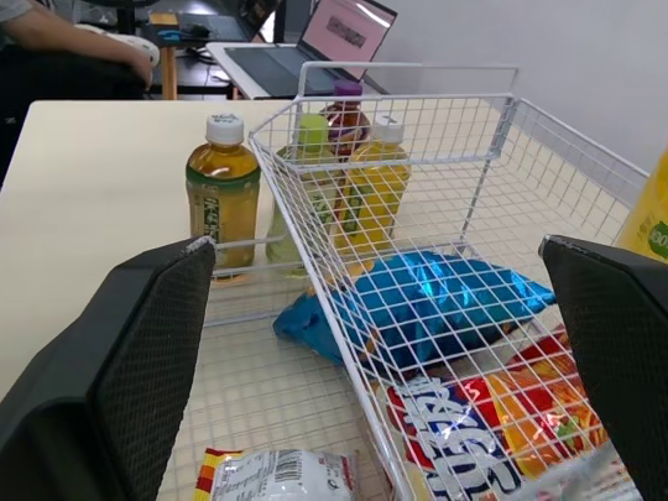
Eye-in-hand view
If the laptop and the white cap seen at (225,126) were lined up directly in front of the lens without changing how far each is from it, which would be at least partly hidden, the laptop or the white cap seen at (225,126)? The laptop.
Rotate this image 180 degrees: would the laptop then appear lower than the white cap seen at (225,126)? Yes.
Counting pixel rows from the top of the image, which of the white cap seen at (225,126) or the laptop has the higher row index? The white cap.
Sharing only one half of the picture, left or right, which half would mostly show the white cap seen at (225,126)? Left.
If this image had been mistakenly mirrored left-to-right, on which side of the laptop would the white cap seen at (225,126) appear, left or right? Right.
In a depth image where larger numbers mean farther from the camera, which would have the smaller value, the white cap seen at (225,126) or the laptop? The white cap.
